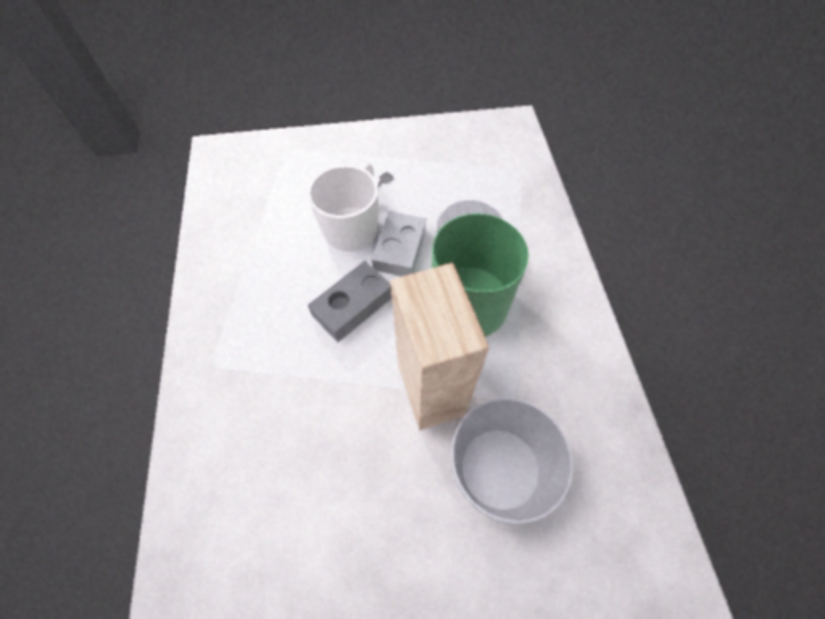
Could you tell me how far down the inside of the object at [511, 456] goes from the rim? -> ~5.9 centimetres
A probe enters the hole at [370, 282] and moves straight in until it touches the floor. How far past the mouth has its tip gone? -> ~0.4 centimetres
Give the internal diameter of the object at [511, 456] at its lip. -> ~10.3 centimetres
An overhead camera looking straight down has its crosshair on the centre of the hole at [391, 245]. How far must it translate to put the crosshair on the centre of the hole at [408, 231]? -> ~3.0 centimetres
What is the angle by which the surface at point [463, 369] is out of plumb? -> ~0 degrees
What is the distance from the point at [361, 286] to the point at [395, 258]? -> ~5.6 centimetres
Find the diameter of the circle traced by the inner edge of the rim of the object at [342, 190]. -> ~7.7 centimetres
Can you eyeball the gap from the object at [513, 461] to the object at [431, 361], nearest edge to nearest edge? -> ~0.9 centimetres
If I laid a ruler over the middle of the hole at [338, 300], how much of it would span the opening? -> ~2.5 centimetres
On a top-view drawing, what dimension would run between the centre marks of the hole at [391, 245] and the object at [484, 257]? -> ~11.4 centimetres
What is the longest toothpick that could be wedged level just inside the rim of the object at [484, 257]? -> ~9.4 centimetres
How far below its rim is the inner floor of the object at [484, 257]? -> ~9.8 centimetres
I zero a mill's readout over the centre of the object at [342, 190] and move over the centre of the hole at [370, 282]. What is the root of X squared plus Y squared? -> ~10.5 centimetres
